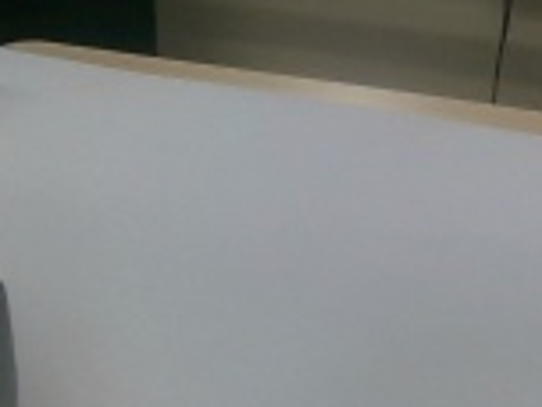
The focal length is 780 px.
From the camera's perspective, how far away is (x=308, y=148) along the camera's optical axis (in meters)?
0.437

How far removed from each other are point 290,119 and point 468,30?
1.122m

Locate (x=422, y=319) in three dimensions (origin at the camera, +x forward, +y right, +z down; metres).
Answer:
(0.283, 0.057, 0.043)

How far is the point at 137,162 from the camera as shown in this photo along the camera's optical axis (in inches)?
16.80

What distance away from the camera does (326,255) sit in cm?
32.8

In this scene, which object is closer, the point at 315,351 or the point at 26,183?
the point at 315,351

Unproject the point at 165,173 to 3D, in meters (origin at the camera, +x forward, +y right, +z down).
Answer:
(0.415, -0.055, -0.015)

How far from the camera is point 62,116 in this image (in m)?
0.504

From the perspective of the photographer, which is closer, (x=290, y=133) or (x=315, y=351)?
(x=315, y=351)

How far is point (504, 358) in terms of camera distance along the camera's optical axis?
0.259 m

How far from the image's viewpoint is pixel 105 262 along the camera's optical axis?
33.3cm

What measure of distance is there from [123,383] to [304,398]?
0.062 m

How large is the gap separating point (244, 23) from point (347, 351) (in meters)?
1.537

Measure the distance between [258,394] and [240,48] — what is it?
5.152 ft

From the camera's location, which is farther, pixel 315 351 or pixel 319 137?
pixel 319 137

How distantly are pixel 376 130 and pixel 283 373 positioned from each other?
22.7cm

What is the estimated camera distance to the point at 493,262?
0.316m

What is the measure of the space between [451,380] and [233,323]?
8.3 cm

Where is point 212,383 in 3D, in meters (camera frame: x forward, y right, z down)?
(0.257, -0.019, 0.060)

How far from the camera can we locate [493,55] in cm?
149.5

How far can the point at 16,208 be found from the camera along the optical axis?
38.3 centimetres
